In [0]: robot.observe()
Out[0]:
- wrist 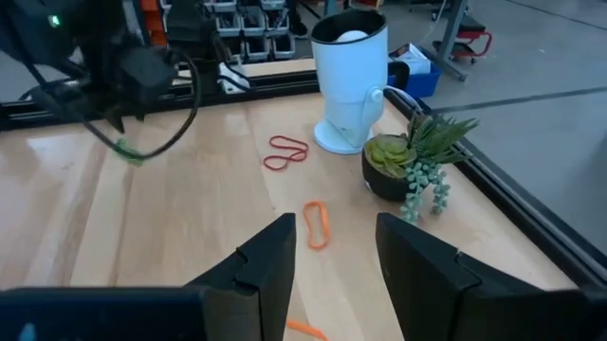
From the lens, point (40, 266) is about 338 millimetres away.
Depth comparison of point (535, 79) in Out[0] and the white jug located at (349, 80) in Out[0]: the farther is point (535, 79) in Out[0].
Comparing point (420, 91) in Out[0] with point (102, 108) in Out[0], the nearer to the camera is point (102, 108) in Out[0].
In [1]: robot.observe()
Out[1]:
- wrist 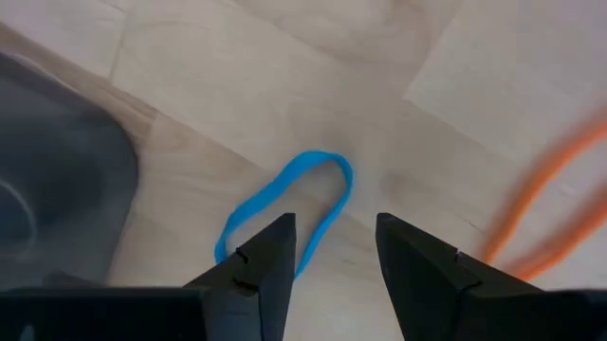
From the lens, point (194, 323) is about 36 millimetres away.
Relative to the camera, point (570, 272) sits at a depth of 115 millimetres.
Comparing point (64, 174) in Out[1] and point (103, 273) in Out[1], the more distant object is point (103, 273) in Out[1].
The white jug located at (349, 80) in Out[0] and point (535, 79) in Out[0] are 3177 millimetres apart.
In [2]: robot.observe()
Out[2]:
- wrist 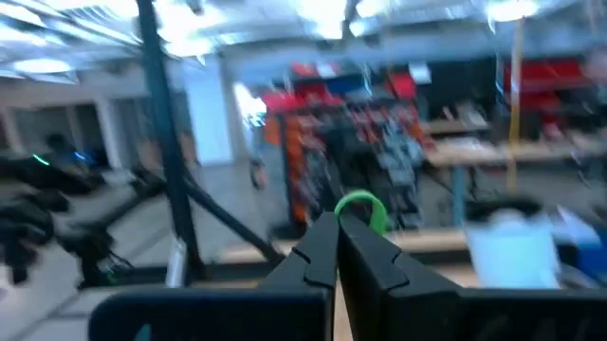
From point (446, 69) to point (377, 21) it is 1183 millimetres.
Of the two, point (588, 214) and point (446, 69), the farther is point (446, 69).
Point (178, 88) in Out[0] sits 617 millimetres from the camera.
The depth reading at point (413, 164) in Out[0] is 385 millimetres.
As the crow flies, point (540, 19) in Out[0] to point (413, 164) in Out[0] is 5291 millimetres.
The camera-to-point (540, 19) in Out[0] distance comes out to 4155 millimetres.
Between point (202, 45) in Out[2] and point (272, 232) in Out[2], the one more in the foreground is point (272, 232) in Out[2].
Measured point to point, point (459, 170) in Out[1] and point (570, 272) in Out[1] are 60 millimetres apart.
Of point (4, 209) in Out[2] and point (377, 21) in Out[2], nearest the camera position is point (4, 209) in Out[2].
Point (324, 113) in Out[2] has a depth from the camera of 2342 millimetres.
